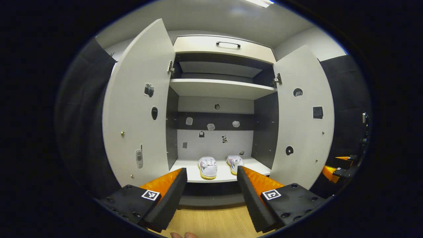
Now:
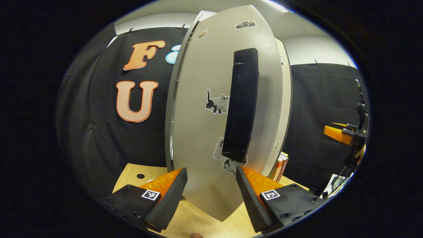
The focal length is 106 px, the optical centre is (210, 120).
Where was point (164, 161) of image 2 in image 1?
hidden
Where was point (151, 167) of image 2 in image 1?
hidden
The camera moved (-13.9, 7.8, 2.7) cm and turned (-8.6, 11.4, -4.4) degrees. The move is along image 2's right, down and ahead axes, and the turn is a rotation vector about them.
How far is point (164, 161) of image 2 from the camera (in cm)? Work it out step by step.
In image 1: hidden, so can't triangulate
Depth by eye ~ 65.7 cm
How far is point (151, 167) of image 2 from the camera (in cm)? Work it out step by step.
In image 1: hidden, so can't triangulate
Depth by eye ~ 58.6 cm
